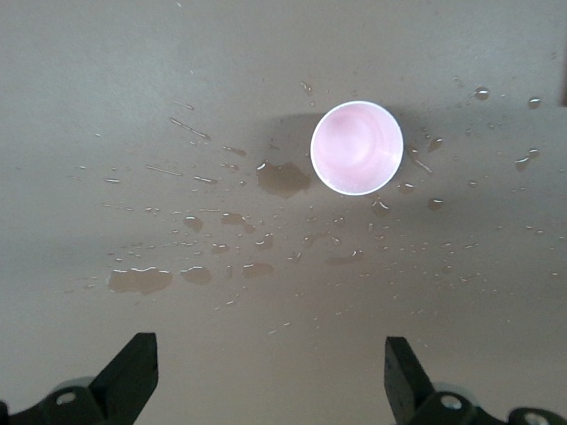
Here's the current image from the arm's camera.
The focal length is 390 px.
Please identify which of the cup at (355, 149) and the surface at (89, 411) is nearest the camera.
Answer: the surface at (89, 411)
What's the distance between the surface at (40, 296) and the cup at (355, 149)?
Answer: around 0.391 m
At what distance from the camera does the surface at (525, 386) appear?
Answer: around 0.478 m
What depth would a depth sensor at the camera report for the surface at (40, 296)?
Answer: around 0.451 m
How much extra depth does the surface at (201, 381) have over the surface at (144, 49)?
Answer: around 0.106 m
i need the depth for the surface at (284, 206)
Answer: around 0.418 m
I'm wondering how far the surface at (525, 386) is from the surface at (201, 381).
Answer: around 0.409 m
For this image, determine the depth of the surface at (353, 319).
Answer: around 0.455 m
